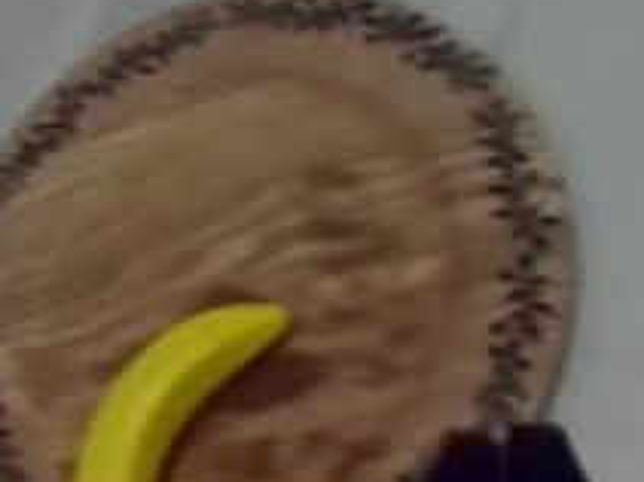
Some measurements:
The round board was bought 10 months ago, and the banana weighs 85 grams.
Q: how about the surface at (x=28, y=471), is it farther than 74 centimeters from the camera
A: no
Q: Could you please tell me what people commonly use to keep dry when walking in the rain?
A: An umbrella or raincoat
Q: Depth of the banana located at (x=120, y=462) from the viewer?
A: About 46.5 centimeters from the camera.
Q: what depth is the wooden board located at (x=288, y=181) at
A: Its depth is about 53.4 centimeters.
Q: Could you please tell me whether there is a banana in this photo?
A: Yes, there is a banana in the photo.
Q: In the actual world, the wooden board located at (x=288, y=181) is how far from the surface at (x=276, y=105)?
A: I'd say 4.1 centimeters.
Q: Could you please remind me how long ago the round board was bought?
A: The round board was bought 10 months ago.
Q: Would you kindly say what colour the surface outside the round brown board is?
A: Light grey
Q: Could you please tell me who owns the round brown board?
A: Sorry, the photo can't tell me.
